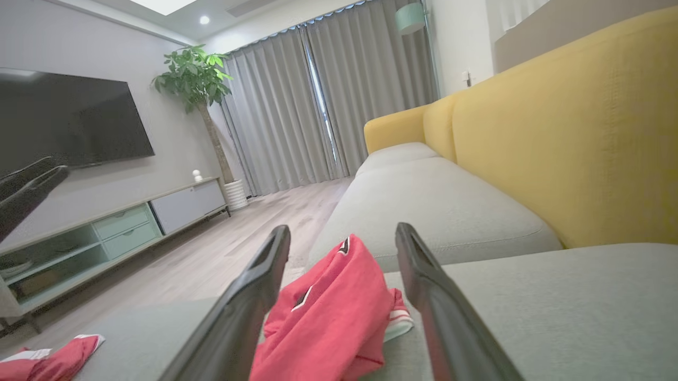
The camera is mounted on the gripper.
(1) What's the camera depth reading for the spot at pixel (618, 68)? Answer in cm. Tell me briefly.
Solution: It's about 38.0 centimeters away.
(2) What's the camera depth reading for the spot at pixel (595, 355)? Answer in cm. Tell me briefly.
Solution: It's about 20.9 centimeters away.
(3) What's the camera depth reading for the spot at pixel (517, 189)? Answer in cm. Tell me briefly.
Solution: It's about 71.0 centimeters away.
(4) What's the camera depth reading for the spot at pixel (82, 133)? Answer in cm. Tell me briefly.
Solution: It's about 194.1 centimeters away.
